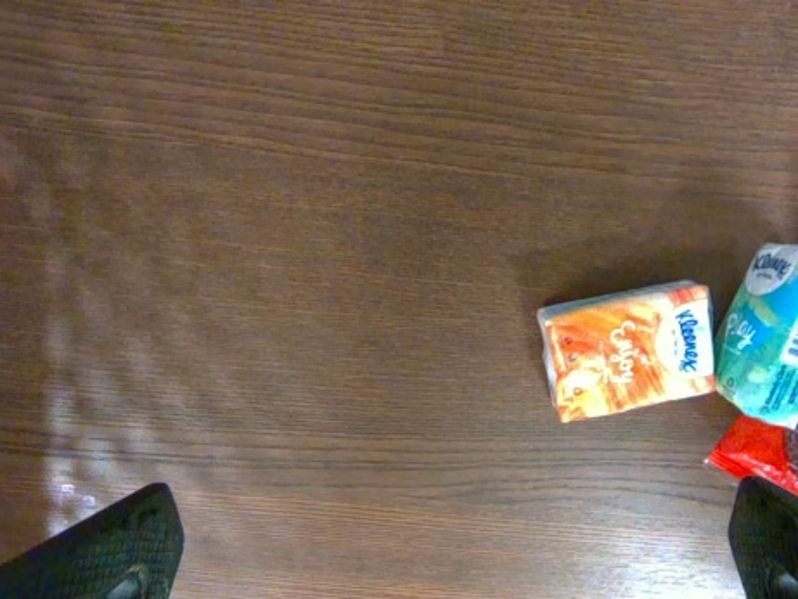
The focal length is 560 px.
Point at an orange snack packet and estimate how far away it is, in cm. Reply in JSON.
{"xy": [629, 338], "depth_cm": 25.6}
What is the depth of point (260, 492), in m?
0.298
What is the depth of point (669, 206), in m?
0.271
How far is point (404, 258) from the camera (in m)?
0.275
